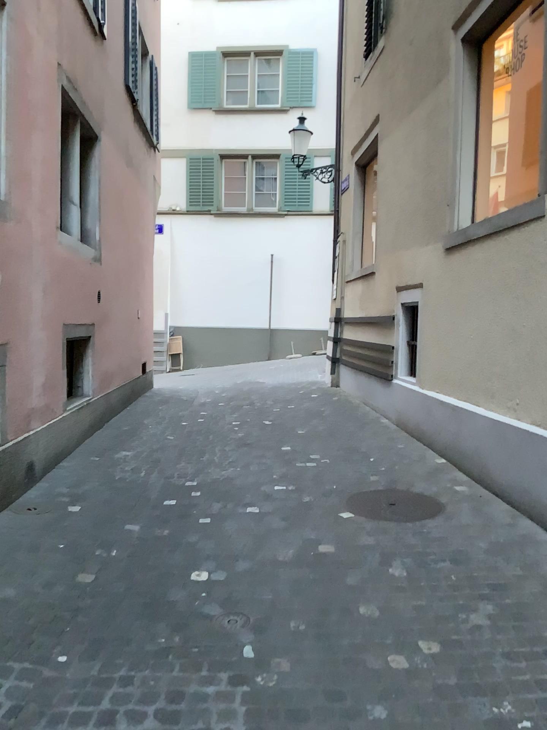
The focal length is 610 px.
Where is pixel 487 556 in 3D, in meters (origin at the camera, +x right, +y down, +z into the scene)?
(1.20, 1.12, 3.40)

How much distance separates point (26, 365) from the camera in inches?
169

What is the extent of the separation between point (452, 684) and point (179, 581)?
1442mm

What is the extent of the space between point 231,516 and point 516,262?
2.74 metres

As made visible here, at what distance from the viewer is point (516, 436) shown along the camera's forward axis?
4.33 m

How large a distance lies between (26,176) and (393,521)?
11.4 feet

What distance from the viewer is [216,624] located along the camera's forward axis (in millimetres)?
2719

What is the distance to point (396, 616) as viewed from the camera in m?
2.78

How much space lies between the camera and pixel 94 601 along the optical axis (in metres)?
2.90

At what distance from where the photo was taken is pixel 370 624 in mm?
2709

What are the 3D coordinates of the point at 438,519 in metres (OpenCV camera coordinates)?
(1.09, 1.06, 3.96)

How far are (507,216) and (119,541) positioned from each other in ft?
11.6

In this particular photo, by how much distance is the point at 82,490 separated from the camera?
4.53 m

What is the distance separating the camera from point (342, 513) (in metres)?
4.12

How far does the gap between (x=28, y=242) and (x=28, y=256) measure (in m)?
0.10

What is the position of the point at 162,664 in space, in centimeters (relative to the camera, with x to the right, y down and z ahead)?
(-44, 122, 241)

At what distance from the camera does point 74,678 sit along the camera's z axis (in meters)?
2.31

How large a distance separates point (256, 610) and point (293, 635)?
0.28m
